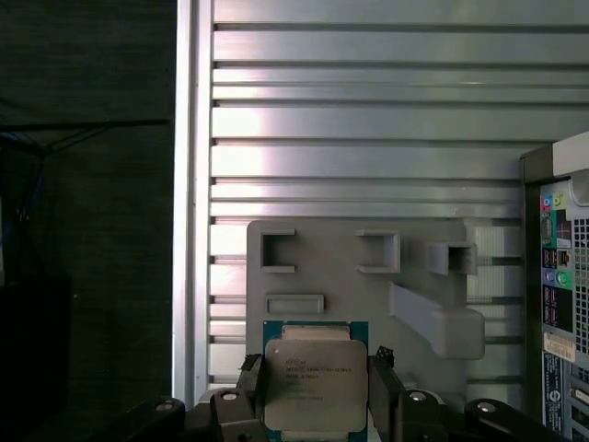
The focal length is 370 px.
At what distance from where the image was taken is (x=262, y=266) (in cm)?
32.0

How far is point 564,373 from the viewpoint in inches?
12.99

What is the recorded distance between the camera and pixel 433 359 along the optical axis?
357mm

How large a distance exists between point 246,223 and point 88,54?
1.213m

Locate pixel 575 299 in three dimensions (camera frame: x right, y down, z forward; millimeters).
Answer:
(238, 62, 304)

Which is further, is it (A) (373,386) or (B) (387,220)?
(B) (387,220)

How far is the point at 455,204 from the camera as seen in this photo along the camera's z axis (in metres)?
0.366

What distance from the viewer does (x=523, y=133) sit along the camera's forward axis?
365mm

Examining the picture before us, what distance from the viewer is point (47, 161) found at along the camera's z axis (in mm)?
1212

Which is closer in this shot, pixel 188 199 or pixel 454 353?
pixel 454 353

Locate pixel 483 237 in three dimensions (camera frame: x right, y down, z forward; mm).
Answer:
(191, 11, 365)

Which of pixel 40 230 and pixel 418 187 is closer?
pixel 418 187

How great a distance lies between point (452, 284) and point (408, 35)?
0.836 ft

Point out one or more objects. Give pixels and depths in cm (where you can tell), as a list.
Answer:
- cpu [313,382]: 15.0 cm
- grey plastic fixture [368,275]

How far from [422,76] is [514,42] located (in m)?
0.100

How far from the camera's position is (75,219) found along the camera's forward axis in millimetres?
1208

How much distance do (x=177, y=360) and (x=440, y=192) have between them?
0.313m

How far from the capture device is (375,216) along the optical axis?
36.6 cm
